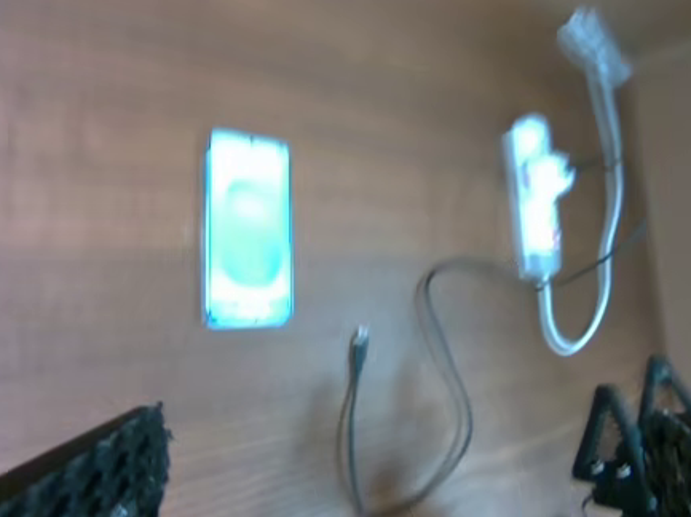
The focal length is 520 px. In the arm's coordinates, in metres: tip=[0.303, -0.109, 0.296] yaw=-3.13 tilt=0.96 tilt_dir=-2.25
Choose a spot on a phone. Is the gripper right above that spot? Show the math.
Phone: pixel (248, 200)
Going straight down, the gripper lands at: (80, 385)
Error right in the picture: about 0.097 m
Error up in the picture: about 0.144 m
Picture right, in the arm's axes = (cos(yaw), sin(yaw)) = (cos(-3.13), sin(-3.13)) = (-1.000, -0.012)
Picture up, in the arm's axes = (-sin(yaw), cos(yaw)) = (0.012, -1.000)
Move = error right * picture right + error up * picture up = 0.097 * (-1.000, -0.012) + 0.144 * (0.012, -1.000) = (-0.095, -0.145) m
Target = tip + move = (0.303, -0.109) + (-0.095, -0.145) = (0.208, -0.254) m
Distance to move = sqrt((-0.095)^2 + (-0.145)^2) = 0.173 m
Lined up (within 0.02 m)? 0.173 >= 0.02, so no
